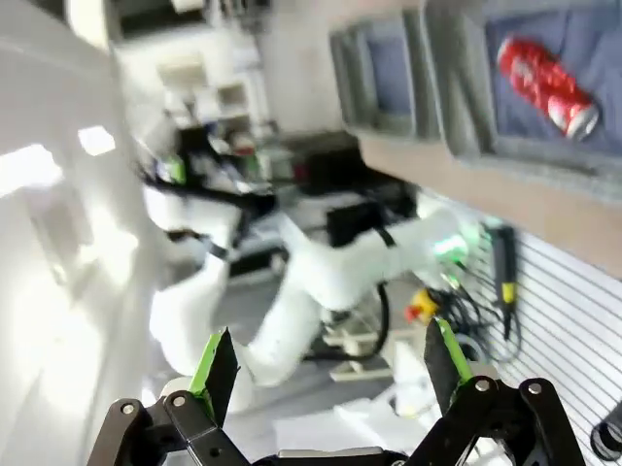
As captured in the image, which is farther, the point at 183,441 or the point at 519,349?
the point at 519,349

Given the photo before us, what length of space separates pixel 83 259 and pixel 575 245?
3301 millimetres

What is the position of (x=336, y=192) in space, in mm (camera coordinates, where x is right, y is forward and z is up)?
(142, 1877, 260)

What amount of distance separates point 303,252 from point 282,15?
407.3cm

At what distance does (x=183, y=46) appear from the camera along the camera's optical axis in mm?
5070

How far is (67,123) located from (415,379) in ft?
12.327

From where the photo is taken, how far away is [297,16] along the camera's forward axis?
10.759 ft

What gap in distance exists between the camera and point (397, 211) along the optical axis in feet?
8.031

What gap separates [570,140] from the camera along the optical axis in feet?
1.039

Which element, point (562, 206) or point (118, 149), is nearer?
point (562, 206)

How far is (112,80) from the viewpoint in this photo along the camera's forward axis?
4794 mm

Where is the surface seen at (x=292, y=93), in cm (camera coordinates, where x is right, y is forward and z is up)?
(-22.7, 430.4, 189.4)

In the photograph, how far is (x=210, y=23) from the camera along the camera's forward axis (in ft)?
16.455

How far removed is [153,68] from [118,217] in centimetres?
284.5

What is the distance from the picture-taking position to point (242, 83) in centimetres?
557.0

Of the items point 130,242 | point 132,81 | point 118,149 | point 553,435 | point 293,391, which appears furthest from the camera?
point 132,81

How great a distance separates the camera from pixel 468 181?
0.532 meters

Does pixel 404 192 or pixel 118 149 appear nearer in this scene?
pixel 404 192

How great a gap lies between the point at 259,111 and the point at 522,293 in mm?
5854

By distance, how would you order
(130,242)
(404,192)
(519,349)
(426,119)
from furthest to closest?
1. (130,242)
2. (404,192)
3. (519,349)
4. (426,119)

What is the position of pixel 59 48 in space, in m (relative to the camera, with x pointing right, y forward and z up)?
(-2.755, 2.808, 2.139)

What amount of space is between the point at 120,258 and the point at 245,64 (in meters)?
3.795

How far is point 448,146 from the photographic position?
0.437m
